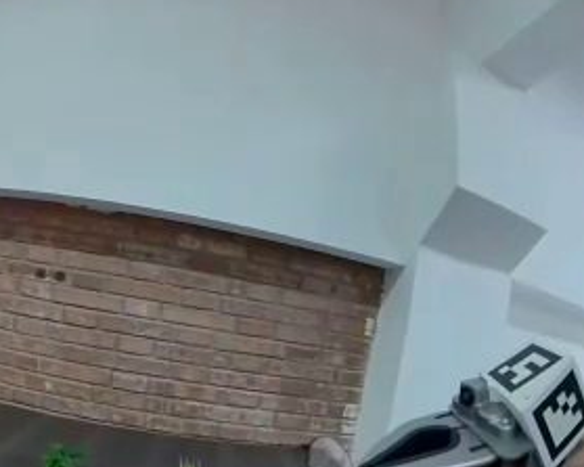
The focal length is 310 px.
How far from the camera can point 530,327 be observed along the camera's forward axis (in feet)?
3.665

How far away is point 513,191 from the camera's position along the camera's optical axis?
893 millimetres

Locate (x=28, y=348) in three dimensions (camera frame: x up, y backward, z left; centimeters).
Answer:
(-32.0, -77.9, 84.9)

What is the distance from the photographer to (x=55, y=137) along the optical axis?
32.48 inches

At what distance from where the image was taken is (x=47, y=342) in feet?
2.624

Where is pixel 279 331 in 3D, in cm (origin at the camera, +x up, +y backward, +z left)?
(-31.2, -97.5, 4.0)

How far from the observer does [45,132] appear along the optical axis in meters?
0.821

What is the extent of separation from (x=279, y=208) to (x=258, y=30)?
64.5 cm

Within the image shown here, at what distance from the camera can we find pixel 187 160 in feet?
2.922

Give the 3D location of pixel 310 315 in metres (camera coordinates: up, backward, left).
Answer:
(-0.265, -1.011, -0.063)

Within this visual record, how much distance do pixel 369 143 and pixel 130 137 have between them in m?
0.720

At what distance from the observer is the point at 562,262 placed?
3.708 feet

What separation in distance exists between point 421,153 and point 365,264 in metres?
0.419

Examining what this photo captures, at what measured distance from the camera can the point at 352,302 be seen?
1055 mm

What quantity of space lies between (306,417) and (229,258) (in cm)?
59.1

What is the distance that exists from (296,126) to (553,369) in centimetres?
92.5

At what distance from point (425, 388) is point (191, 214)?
860 mm

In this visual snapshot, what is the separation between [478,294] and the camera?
0.959 meters

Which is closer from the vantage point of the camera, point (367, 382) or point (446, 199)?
point (446, 199)

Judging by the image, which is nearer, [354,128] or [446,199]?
[446,199]

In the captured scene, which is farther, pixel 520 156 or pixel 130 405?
pixel 520 156
